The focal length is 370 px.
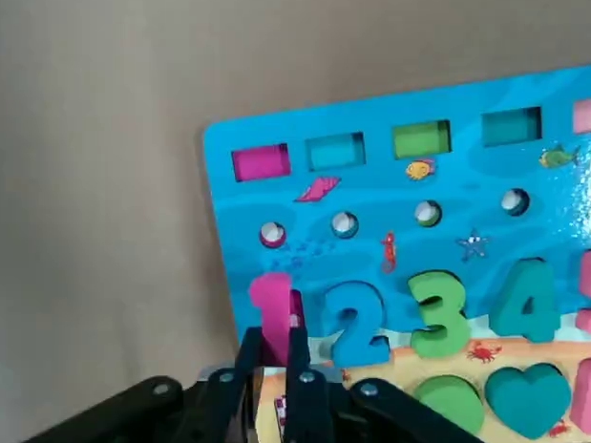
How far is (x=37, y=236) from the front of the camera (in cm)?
17.9

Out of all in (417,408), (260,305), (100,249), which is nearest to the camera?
(417,408)

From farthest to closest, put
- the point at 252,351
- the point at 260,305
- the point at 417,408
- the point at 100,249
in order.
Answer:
the point at 100,249, the point at 260,305, the point at 252,351, the point at 417,408

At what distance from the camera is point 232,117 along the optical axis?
0.166m

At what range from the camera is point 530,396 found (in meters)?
0.169

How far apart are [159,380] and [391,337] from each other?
0.108 m

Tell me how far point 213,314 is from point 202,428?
10.5 cm

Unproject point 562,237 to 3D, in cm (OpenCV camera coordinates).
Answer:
(12.0, 0.7, 16.3)

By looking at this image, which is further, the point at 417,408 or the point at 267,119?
the point at 267,119

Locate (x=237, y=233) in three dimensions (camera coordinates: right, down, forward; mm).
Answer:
(-26, 5, 168)

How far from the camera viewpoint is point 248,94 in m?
0.165

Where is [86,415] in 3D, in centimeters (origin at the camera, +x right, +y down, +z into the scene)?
(-5.3, 4.9, 9.2)

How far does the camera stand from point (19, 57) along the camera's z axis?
166mm

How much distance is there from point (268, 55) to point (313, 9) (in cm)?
2.7

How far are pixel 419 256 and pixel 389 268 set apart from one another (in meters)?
0.015

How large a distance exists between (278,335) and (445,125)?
11.5cm

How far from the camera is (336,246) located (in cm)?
16.8

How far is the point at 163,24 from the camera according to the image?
16.1 centimetres

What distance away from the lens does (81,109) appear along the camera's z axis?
0.553 ft

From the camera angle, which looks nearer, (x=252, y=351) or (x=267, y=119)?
(x=252, y=351)

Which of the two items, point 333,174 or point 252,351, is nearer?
point 252,351

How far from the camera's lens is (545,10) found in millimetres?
155

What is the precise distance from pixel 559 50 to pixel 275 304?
0.529ft
